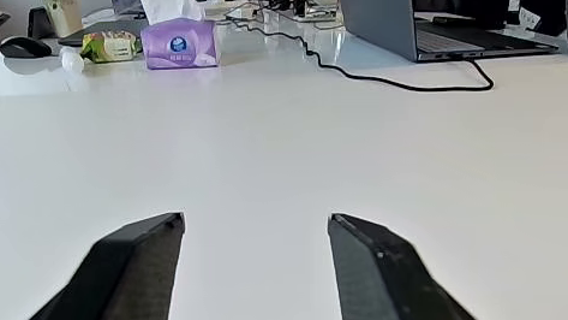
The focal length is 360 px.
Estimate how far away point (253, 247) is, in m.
0.230
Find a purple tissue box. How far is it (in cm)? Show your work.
Pixel: (177, 43)
Edge pixels: (144, 45), (215, 41)
Size in the image = √((215 − 144)² + (45 − 41)²) = 71 px
Real size ≈ 11.5 cm
Depth = focal length × real size / size in the image = 360 × 11.5 / 71 = 58.3 cm
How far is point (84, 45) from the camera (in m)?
0.640
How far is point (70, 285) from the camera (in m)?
0.063
